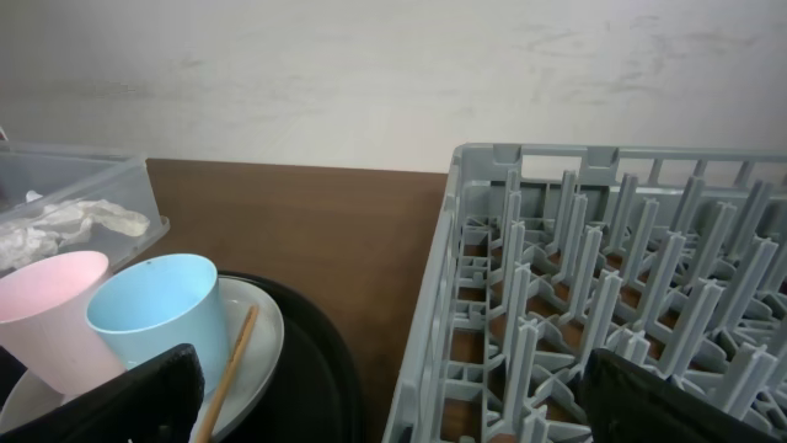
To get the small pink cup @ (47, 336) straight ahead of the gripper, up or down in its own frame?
down

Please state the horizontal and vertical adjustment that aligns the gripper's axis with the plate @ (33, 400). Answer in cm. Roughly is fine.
left by 25 centimeters and down by 15 centimeters

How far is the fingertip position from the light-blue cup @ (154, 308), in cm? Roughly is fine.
25 centimeters

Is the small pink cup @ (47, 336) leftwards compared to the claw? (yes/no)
yes

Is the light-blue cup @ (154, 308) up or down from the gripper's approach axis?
down

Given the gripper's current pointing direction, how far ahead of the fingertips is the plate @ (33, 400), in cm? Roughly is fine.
12 centimeters

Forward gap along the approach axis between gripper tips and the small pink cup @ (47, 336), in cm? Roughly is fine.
12 centimeters

